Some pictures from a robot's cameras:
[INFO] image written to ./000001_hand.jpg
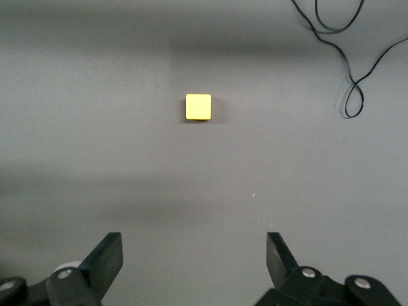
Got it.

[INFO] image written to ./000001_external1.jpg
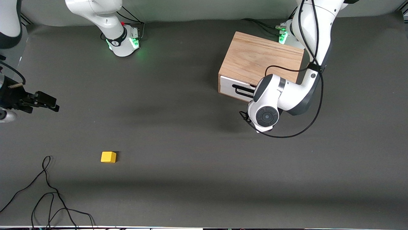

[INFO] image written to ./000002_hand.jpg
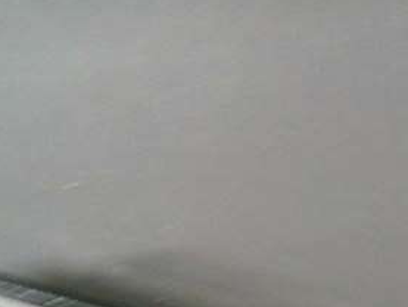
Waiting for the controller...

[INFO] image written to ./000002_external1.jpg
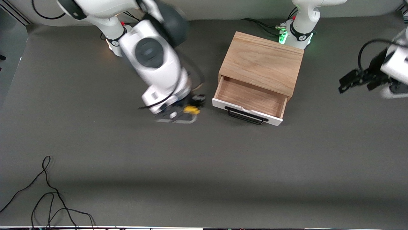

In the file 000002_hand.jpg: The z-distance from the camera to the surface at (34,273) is 551 millimetres.
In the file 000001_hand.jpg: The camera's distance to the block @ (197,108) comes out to 505 millimetres.
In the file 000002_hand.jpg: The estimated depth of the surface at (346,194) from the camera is 462 millimetres.
